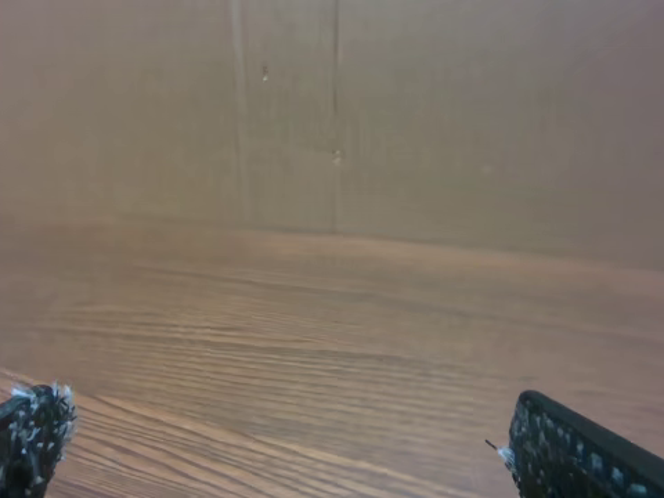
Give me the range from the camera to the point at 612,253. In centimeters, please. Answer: 57.8 cm, roughly.
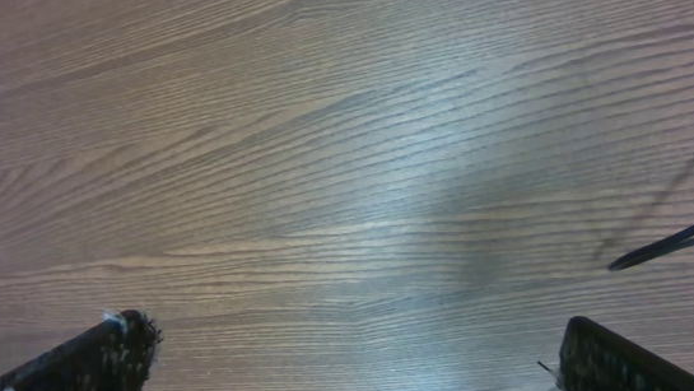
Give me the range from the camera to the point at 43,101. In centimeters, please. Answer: 47.2 cm, roughly.
